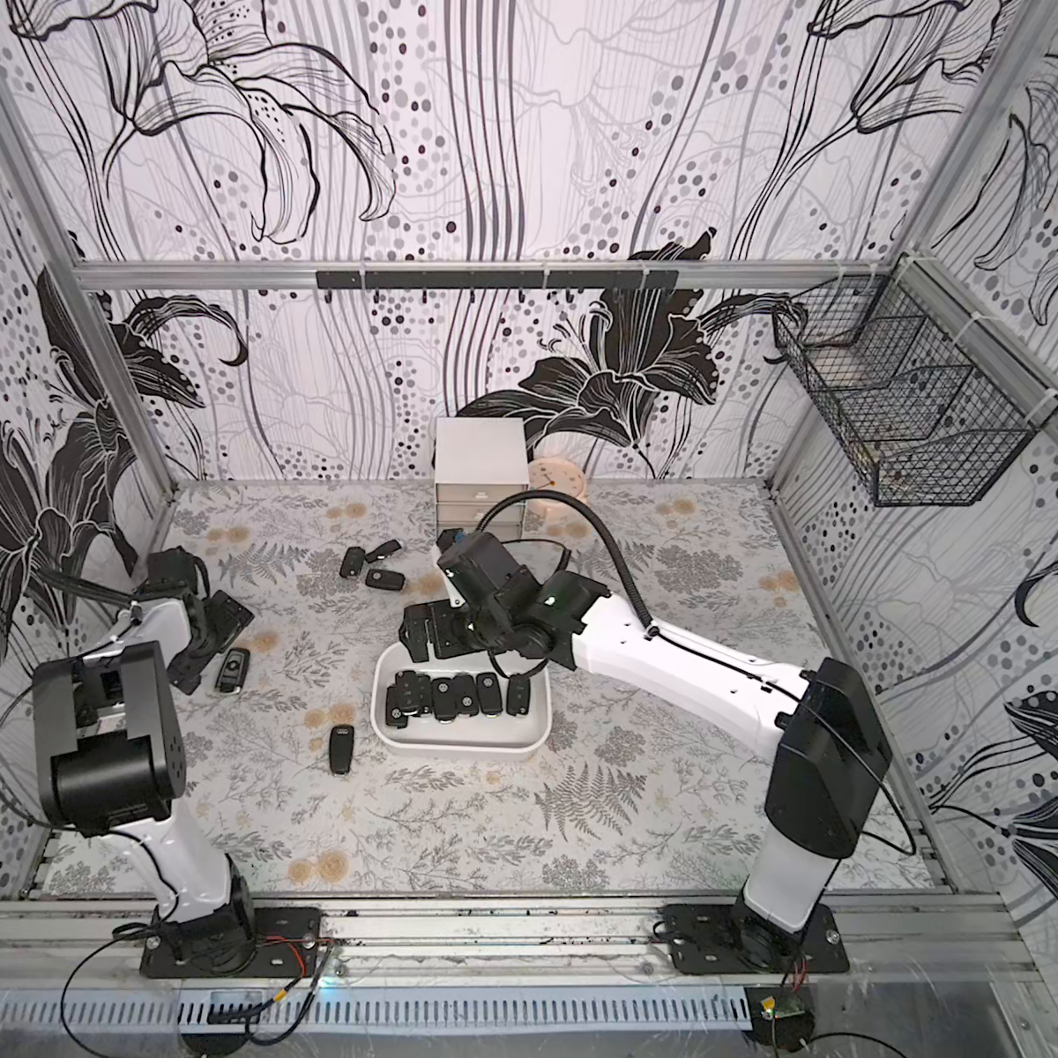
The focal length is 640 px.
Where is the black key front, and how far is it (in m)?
(444, 692), 0.942 m
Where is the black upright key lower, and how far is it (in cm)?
(342, 738), 90.4 cm
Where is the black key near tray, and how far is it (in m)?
(401, 695), 0.932 m
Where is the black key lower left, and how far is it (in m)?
(423, 681), 0.955 m
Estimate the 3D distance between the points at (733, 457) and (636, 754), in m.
0.639
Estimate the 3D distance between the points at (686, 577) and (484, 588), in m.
0.588
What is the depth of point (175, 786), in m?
0.505
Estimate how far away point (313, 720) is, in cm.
93.7
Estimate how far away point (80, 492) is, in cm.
99.1
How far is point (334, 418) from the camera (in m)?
1.165
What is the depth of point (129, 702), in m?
0.499
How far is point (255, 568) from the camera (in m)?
1.114
